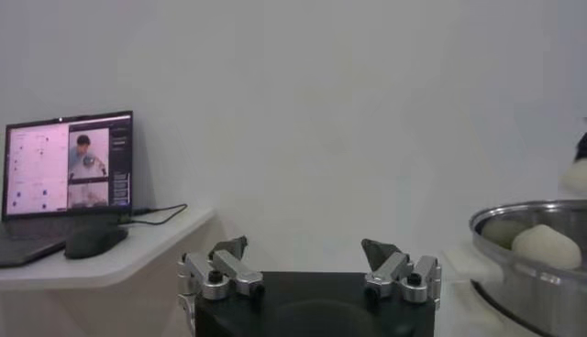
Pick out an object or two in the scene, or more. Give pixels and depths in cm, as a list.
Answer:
- steamer (523, 289): 30.1 cm
- baozi (547, 245): 39.9 cm

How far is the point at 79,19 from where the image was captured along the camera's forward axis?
74.7 centimetres

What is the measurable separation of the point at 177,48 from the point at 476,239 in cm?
71.6

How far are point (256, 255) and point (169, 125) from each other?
0.385 metres

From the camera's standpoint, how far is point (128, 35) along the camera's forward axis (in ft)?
2.396

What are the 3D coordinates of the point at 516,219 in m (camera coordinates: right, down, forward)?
(0.338, 0.075, 0.455)

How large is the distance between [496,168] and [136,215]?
0.822m

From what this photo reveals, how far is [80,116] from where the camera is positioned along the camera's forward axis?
0.747 m

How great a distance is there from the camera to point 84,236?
1.567 feet

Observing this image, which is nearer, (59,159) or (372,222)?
(372,222)

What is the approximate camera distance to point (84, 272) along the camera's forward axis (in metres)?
0.412

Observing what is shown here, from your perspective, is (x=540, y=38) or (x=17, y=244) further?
(x=540, y=38)

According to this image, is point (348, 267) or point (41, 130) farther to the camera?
point (41, 130)

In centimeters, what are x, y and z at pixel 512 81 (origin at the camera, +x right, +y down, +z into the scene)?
(44.5, -18.0, 61.2)

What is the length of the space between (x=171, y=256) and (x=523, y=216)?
29.54 inches

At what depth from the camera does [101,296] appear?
820mm

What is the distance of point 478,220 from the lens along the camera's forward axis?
1.423 ft

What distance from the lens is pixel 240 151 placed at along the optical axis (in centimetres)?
71.5
